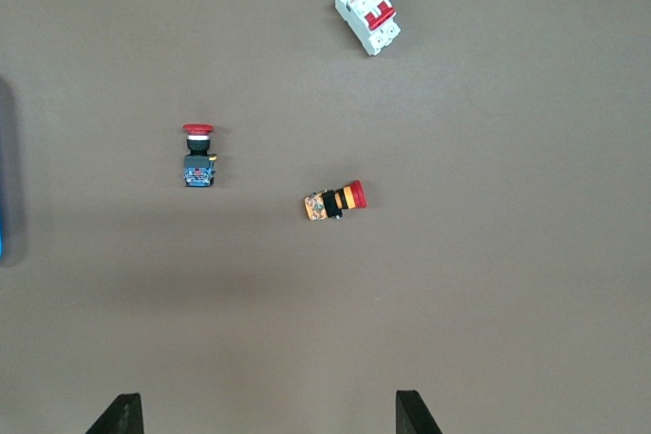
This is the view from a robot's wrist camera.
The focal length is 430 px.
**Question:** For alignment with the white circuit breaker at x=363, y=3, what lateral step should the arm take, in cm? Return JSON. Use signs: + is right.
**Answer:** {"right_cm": 8.6}

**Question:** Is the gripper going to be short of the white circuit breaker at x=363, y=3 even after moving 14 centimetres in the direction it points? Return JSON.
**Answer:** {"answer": true}

